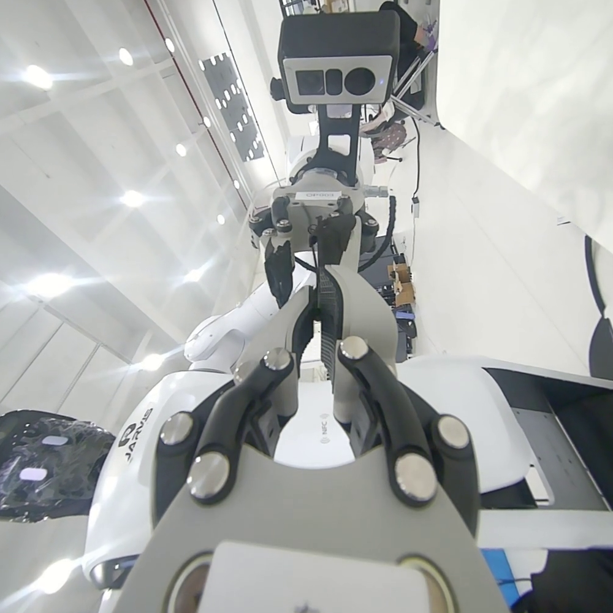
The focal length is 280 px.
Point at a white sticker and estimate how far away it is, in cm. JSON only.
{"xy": [253, 585], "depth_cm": 4.5}
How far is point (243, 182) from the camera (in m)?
7.466
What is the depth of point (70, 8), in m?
4.213
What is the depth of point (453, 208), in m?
2.402
